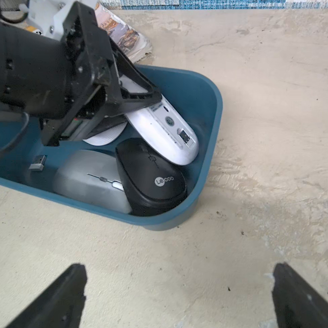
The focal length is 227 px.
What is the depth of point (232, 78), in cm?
33.6
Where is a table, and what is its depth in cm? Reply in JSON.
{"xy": [314, 159], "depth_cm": 25.4}
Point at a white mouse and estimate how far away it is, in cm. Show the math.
Position in the image: (167, 132)
Opposite edges: (150, 145), (182, 117)
Apparent size = √((182 − 150)² + (145 − 117)²) = 43 px
True size ≈ 4.8 cm
Depth = focal length × true size ÷ apparent size = 227 × 4.8 ÷ 43 = 25.3 cm
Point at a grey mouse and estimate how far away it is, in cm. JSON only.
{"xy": [87, 181], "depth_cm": 24.1}
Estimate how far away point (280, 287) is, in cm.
9.0
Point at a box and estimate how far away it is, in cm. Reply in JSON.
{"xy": [205, 113], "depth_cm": 26.9}
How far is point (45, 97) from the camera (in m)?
0.173
